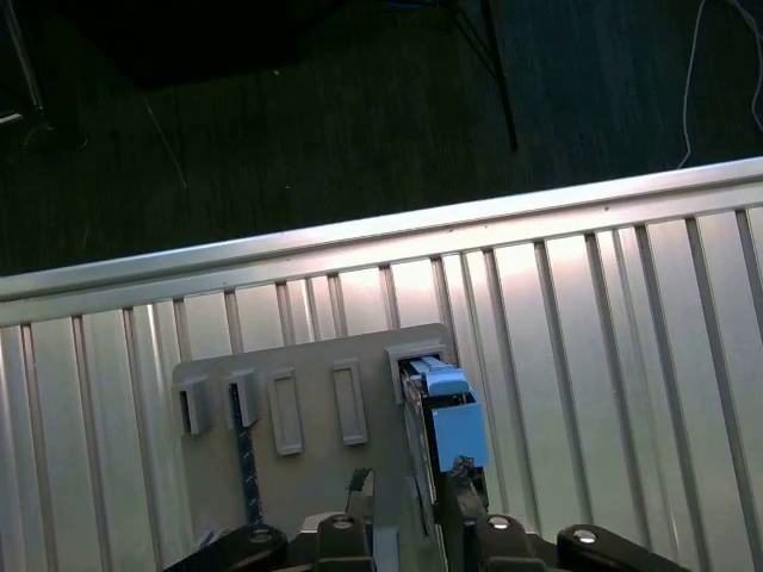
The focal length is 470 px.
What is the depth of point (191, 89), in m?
1.196
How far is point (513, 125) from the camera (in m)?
1.202
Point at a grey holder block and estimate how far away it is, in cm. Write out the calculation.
Pixel: (346, 368)
Edges: (344, 361), (354, 443)
Span in the image = √((354 - 344)² + (443 - 361)²) = 83 px
True span ≈ 5.9 cm
Distance = focal length · true span / span in the image = 470 · 5.9 / 83 = 33.4 cm
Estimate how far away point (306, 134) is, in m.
1.193
